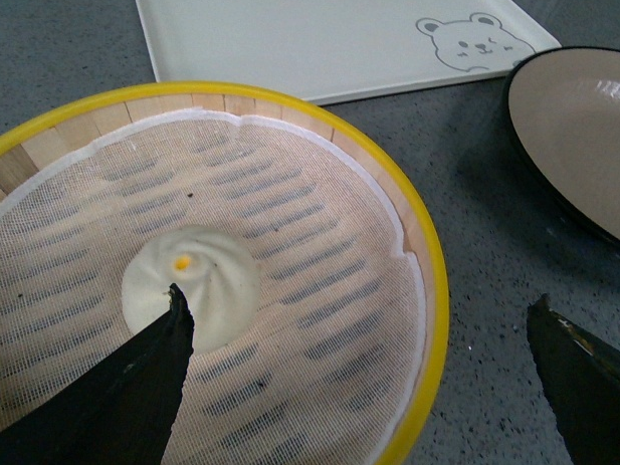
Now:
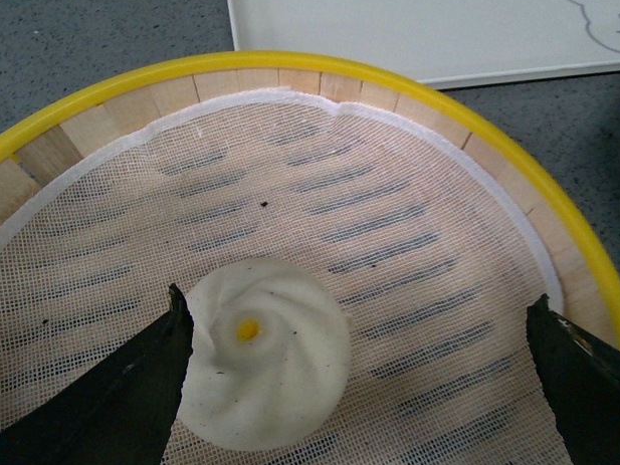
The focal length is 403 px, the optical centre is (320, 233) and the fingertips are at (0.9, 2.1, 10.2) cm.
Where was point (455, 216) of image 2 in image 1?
[334, 190]
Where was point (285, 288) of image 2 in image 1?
[207, 238]
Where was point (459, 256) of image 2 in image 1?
[338, 217]
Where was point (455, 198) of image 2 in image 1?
[332, 177]
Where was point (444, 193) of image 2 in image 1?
[324, 175]
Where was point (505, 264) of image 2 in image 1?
[370, 219]
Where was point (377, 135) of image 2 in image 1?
[272, 137]
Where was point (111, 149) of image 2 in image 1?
[62, 162]
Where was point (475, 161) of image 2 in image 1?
[341, 148]
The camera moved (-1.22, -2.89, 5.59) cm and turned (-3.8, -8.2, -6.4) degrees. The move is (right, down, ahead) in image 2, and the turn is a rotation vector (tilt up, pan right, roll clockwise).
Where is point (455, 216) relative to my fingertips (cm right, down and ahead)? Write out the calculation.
Same point in image 1: (334, 190)
Lens distortion: small
Corrected for the turn = (334, 190) rotated by (3.8, 8.2, 6.4) degrees = (399, 167)
Parallax in x = 399 − 455 = -56 px
Pixels from centre = 399 − 320 = 79 px
Depth = (focal length × move right − pixels from centre × move ahead) / parallax = (403 × (-1.22) − 79 × 5.59) / (-56) = (-491.66 − 441.61) / (-56) = -933.27 / (-56) = 16.7 cm
Right of the camera = (x − centre x) × depth / focal length = (455 − 320) × 16.7 / 403 = 5.6 cm
Down from the camera = (y − centre y) × depth / focal length = (216 − 233) × 16.7 / 403 = -0.7 cm
From the fingertips = (right, down, depth) − fingertips = (5.6, -0.7, 16.7) − (0.9, 2.1, 10.2) = (4.7, -2.8, 6.5) cm
Between the fingers? no
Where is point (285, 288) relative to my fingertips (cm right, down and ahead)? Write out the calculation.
Same point in image 1: (207, 238)
Lens distortion: small
Corrected for the turn = (207, 238) rotated by (3.8, 8.2, 6.4) degrees = (269, 202)
Parallax in y = 202 − 288 = -86 px
Pixels from centre = 202 − 233 = -31 px
Depth = (focal length × move down − pixels from centre × move ahead) / parallax = (403 × (-2.89) − (-31) × 5.59) / (-86) = (-1164.67 − (-173.29)) / (-86) = -991.38 / (-86) = 11.5 cm
Right of the camera = (x − centre x) × depth / focal length = (285 − 320) × 11.5 / 403 = -1.0 cm
Down from the camera = (y − centre y) × depth / focal length = (288 − 233) × 11.5 / 403 = 1.6 cm
From the fingertips = (right, down, depth) − fingertips = (-1.0, 1.6, 11.5) − (0.9, 2.1, 10.2) = (-1.9, -0.5, 1.3) cm
Between the fingers? maybe
